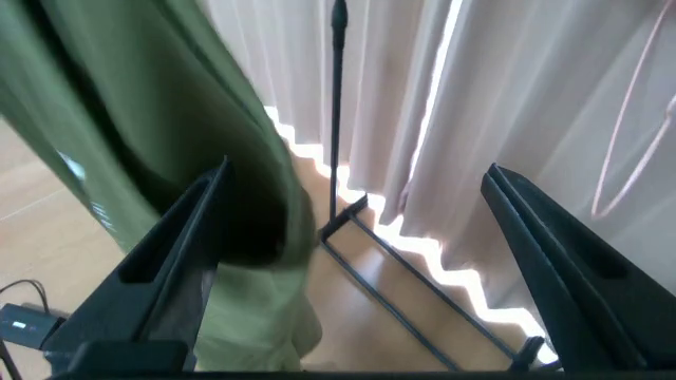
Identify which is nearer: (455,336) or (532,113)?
(532,113)

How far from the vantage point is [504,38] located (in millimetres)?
609

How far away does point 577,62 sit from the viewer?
55.9 centimetres

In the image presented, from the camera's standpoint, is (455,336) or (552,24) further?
(455,336)

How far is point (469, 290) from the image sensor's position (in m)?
1.111

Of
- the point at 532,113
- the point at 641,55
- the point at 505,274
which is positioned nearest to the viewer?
the point at 641,55

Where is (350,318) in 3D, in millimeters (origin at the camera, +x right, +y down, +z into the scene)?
(42, 406, 1082)

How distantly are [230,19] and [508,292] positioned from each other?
1.293 metres

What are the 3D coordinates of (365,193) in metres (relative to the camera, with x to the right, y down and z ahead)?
(0.106, 0.014, 1.249)

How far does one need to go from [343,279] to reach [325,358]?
0.250 m

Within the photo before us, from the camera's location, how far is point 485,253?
3.410ft

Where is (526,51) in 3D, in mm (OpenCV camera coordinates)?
(335, -245, 603)

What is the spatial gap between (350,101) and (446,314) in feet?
2.377

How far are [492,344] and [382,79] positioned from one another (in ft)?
2.723

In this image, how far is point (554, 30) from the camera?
55.3cm

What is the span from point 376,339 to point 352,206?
471 mm

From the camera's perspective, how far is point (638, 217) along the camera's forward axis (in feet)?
2.097

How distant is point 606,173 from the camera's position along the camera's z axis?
0.638m

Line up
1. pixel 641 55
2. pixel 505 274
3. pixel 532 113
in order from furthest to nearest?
pixel 505 274, pixel 532 113, pixel 641 55

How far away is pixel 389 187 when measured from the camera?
1.117 metres

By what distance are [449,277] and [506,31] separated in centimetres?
78.8

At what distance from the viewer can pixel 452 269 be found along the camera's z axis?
1.151 meters
